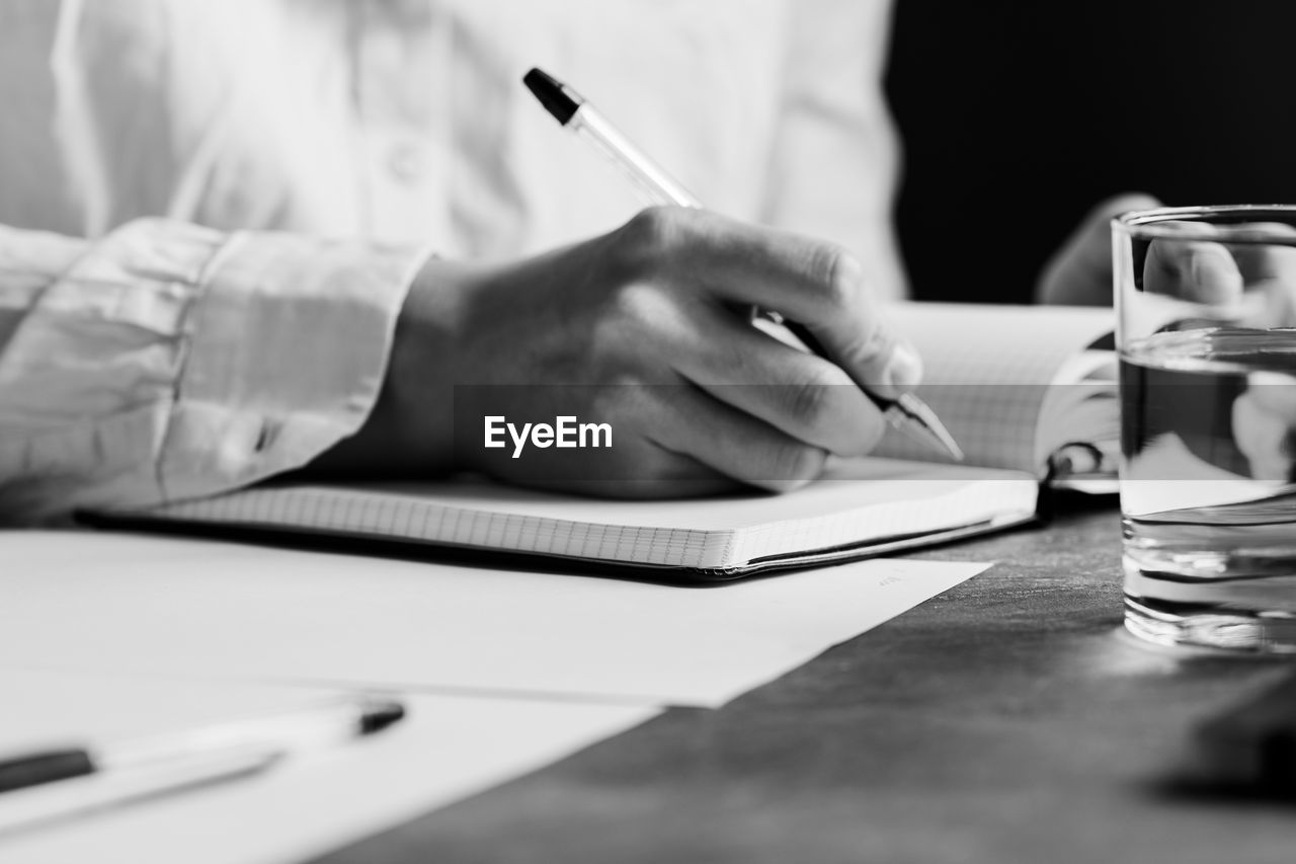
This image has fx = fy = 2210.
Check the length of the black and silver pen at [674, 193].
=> 13.5 cm
